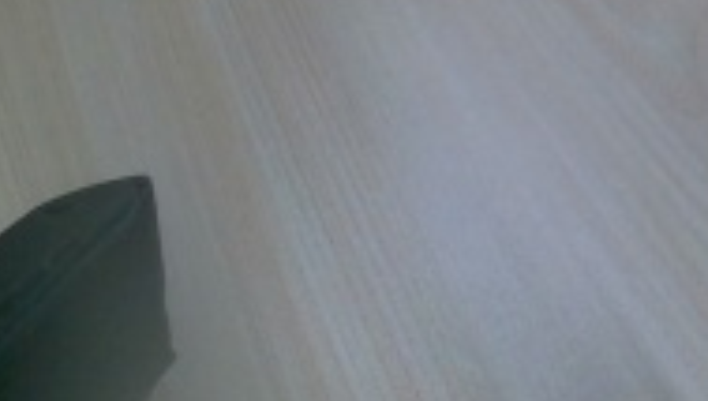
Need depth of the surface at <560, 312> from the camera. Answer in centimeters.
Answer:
Approximately 15.9 centimeters.
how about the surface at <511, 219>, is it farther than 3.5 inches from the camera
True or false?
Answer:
true
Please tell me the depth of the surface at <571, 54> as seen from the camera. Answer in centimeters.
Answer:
The surface at <571, 54> sits about 18.3 centimeters away.
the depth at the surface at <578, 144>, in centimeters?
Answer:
17.3 centimeters.
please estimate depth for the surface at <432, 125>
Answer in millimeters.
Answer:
Maybe 180 millimeters.
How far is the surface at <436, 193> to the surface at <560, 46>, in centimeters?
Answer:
That's roughly 4.7 centimeters.
